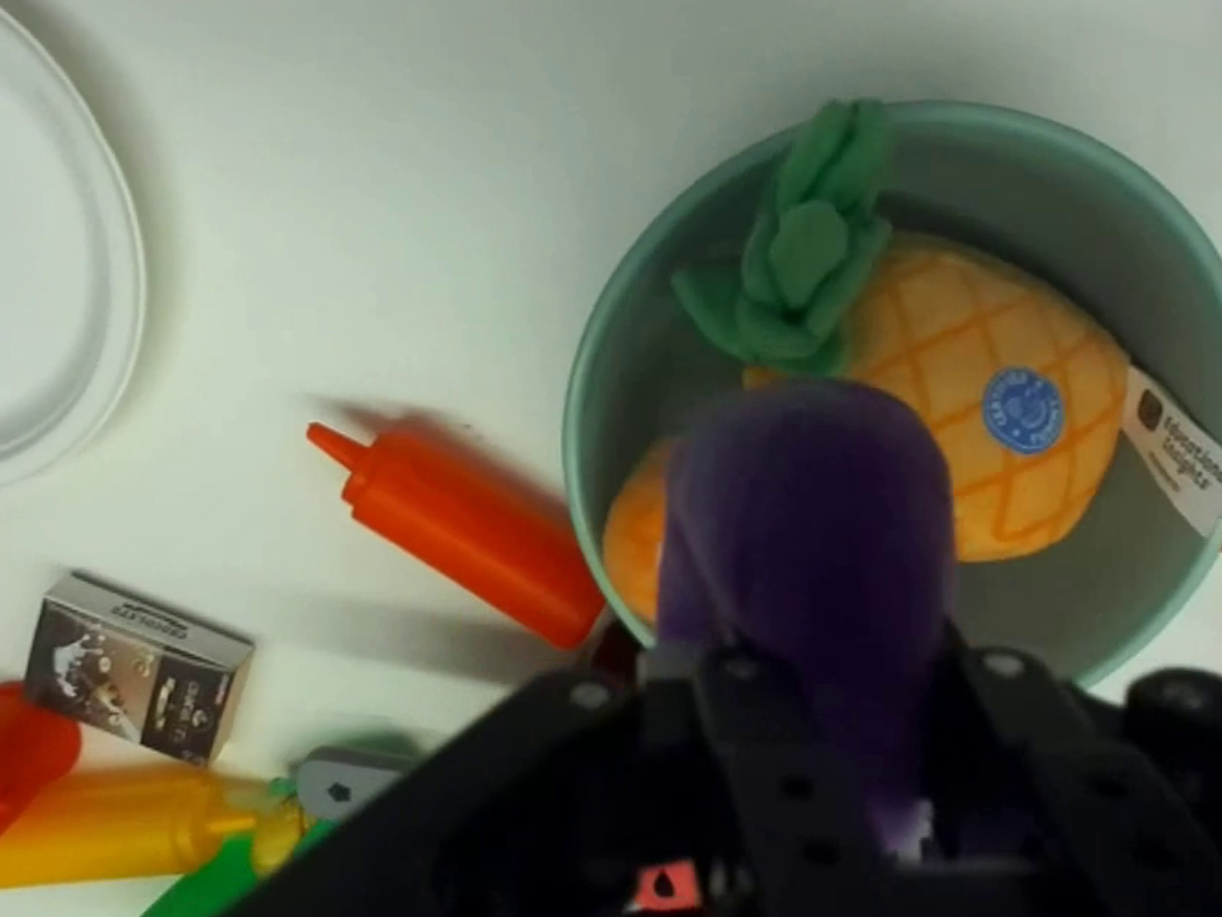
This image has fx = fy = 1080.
Please work out how wide the small carton at column 134, row 671 is. Give it in centimetres.
5.3 centimetres
Find the distance between the yellow bottle at column 108, row 824 and the camera. Give it in centimetres.
41.0 centimetres
Could you tell me how far apart the small carton at column 134, row 671 and the yellow bottle at column 108, row 824 really are, in centimetres?
6.4 centimetres
What's the overall length of the small carton at column 134, row 671, in centimetres?
7.8 centimetres
Camera-to-red bottle at column 475, row 535 range, in centimetres?
35.3 centimetres
